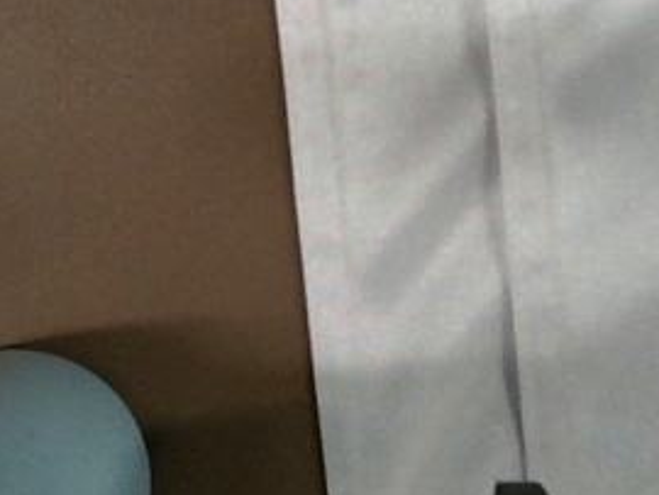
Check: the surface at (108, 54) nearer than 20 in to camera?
Yes
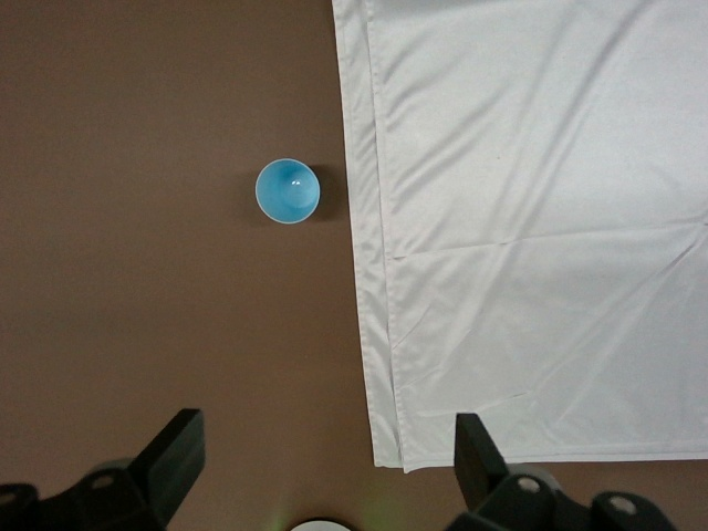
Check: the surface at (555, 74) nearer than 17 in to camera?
No
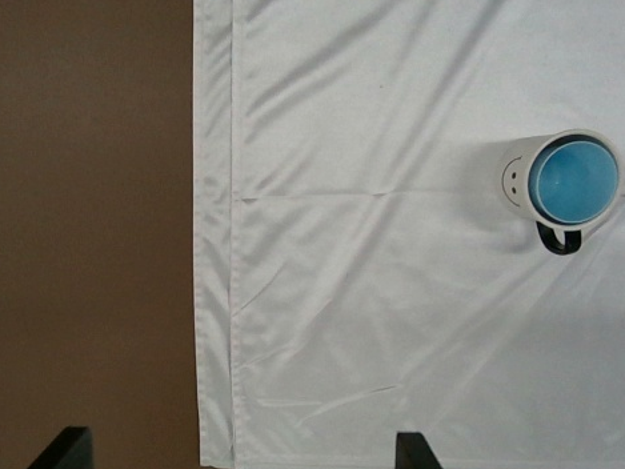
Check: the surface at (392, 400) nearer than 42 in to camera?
Yes
